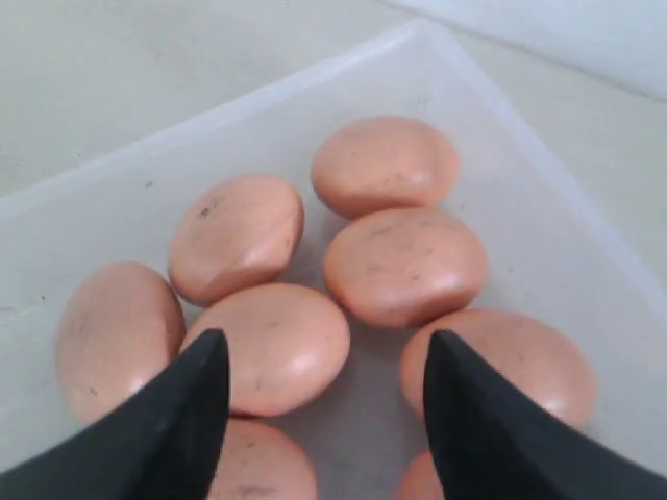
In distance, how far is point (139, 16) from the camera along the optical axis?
31.2 cm

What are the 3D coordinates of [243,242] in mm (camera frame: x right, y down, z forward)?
(-30, 4, 172)

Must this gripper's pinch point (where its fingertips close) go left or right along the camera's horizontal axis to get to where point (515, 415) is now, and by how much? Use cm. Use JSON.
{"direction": "right", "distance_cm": 3.0}

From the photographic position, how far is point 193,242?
178 mm

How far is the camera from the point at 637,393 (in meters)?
0.18

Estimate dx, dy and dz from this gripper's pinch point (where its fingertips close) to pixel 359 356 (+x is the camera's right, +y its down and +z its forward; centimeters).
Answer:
(1.1, 1.6, 7.4)

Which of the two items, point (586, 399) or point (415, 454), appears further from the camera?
point (415, 454)

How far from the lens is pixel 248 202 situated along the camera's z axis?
17.9 centimetres

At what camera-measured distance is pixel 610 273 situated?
0.646 ft

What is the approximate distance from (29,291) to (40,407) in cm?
5.2

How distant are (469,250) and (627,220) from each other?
0.09 meters

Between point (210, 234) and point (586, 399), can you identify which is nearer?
point (586, 399)

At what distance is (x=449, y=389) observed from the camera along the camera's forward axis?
0.327ft

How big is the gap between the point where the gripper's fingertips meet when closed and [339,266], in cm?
5.3

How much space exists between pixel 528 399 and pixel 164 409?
6.0cm

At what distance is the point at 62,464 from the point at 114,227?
0.19 meters

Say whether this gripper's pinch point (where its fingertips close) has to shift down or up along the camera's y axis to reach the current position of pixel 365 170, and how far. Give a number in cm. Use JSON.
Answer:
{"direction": "up", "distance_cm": 5.3}

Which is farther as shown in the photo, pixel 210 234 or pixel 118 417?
pixel 210 234

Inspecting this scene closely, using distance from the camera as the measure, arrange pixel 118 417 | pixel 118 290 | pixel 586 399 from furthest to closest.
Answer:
pixel 118 290 > pixel 586 399 > pixel 118 417

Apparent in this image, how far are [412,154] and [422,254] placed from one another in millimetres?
39

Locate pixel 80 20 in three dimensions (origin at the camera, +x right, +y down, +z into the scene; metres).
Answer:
(-0.154, -0.128, 0.318)

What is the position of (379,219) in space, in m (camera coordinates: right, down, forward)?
(0.016, -0.003, 0.171)

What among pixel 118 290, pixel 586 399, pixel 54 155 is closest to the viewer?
pixel 586 399

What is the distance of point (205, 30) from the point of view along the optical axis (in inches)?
11.66

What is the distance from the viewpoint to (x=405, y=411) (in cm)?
18.2

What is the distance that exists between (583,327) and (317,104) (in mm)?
155

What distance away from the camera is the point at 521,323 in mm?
148
